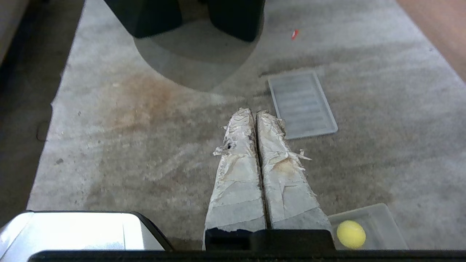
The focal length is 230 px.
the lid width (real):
0.186 meters
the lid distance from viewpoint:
0.824 meters
